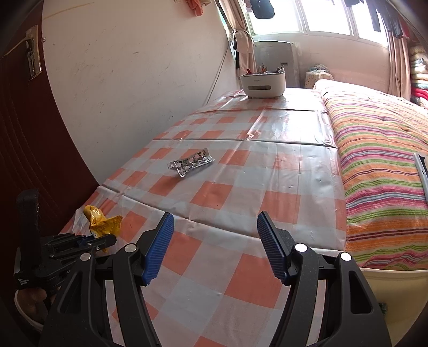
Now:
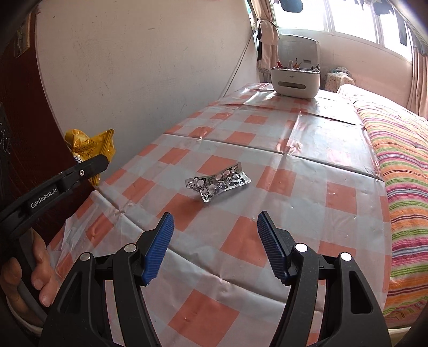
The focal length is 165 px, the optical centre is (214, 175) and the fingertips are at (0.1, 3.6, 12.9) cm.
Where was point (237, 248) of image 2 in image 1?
[202, 200]
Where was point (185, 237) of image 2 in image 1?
[167, 199]
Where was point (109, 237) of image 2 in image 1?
[113, 211]
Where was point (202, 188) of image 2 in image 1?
[180, 169]
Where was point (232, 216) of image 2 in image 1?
[200, 182]
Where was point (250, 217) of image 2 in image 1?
[212, 181]
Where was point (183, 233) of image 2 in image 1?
[165, 197]
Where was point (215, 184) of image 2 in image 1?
[189, 165]
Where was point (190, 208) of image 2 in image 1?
[171, 183]
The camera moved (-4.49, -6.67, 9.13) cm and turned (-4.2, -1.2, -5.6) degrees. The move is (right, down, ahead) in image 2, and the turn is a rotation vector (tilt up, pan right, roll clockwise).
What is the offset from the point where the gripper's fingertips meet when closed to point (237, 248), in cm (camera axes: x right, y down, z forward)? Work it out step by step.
Same point in image 1: (202, 200)
Lens distortion: too large to triangulate
Estimated depth ≈ 17.9 cm
Right of the camera ≈ 2.7 cm
Down from the camera ≈ 8.6 cm
From the fingertips = (right, down, depth) - fingertips = (2.7, 8.6, 17.9) - (0.1, 3.6, 12.9) = (2.6, 5.0, 5.0) cm
Would closing now pinch that exact spot? no
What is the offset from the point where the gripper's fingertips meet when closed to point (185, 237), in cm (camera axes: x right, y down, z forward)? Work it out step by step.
Same point in image 1: (167, 199)
Lens distortion: small
Corrected for the turn = (167, 199) rotated by (4.2, 1.2, 5.6) degrees = (170, 182)
Disparity in y = 182 - 237 = -55 px
Pixels from centre = 182 - 175 = 7 px
Depth = (focal length × move down - pixels from centre × move ahead) / disparity = (165 × (-6.67) - 7 × 9.13) / (-55) = (-1100.55 - 63.91) / (-55) = -1164.46 / (-55) = 21.2 cm
Right of the camera ≈ -4.0 cm
Down from the camera ≈ 8.4 cm
From the fingertips = (right, down, depth) - fingertips = (-4.0, 8.4, 21.2) - (0.1, 3.6, 12.9) = (-4.1, 4.8, 8.3) cm
Would closing now pinch that exact spot? no
